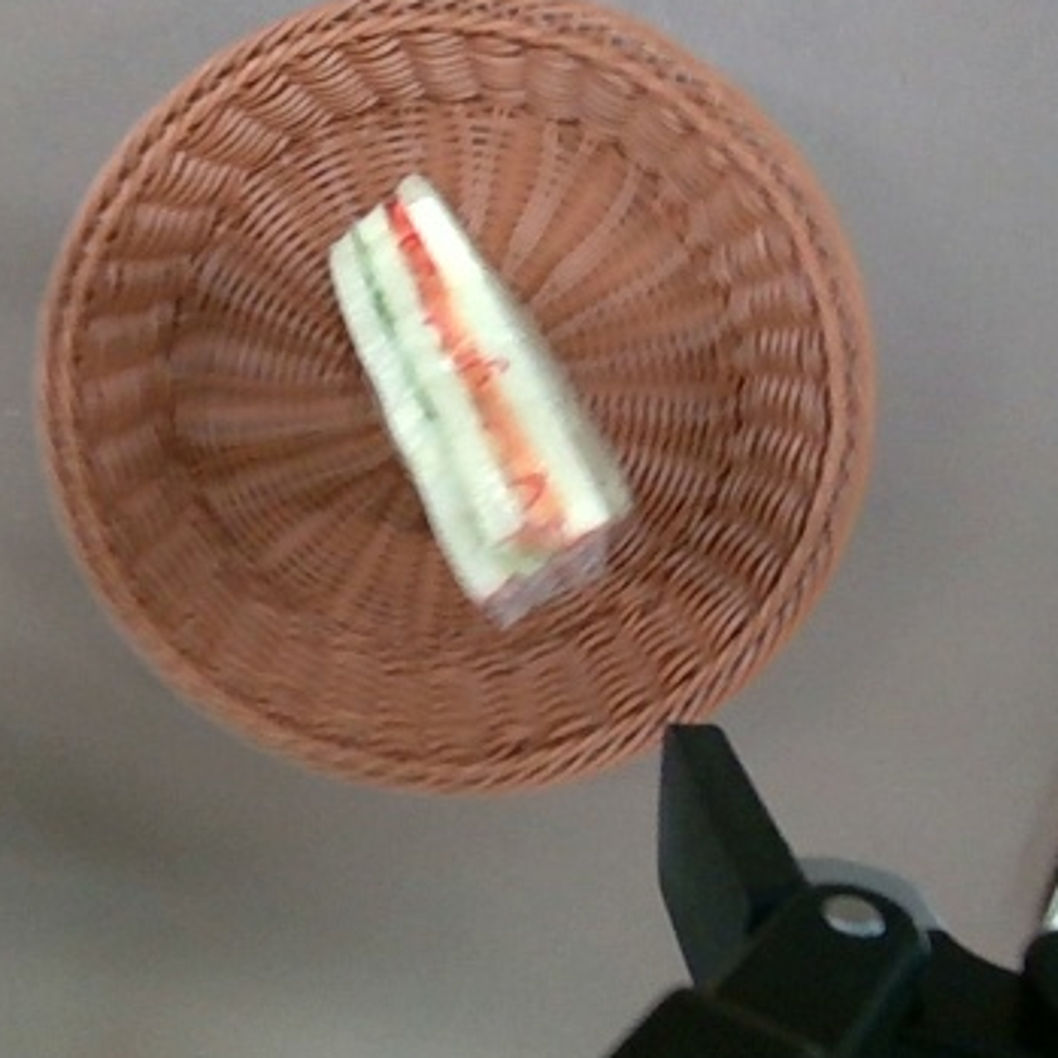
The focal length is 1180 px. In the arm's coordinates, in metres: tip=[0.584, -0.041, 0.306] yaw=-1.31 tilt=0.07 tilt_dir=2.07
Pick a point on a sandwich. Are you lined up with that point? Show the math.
Sandwich: at (474, 410)
Spot straight below the gripper: (412, 407)
Gap right in the image ≈ 0.020 m
Gap up in the image ≈ 0.001 m
Image right, in the arm's axes = (cos(yaw), sin(yaw)) = (cos(-1.31), sin(-1.31)) = (0.258, -0.966)
Image up, in the arm's axes = (-sin(yaw), cos(yaw)) = (0.966, 0.258)
Move = gap right × image right + gap up × image up = 0.020 × (0.258, -0.966) + 0.001 × (0.966, 0.258) = (0.006, -0.019) m
Goal = tip + move = (0.584, -0.041) + (0.006, -0.019) = (0.590, -0.060) m
Distance to move = √(0.006² + (-0.019)²) = 0.01992 m
Lined up (within 0.02 m)? 0.01992 < 0.02, so yes
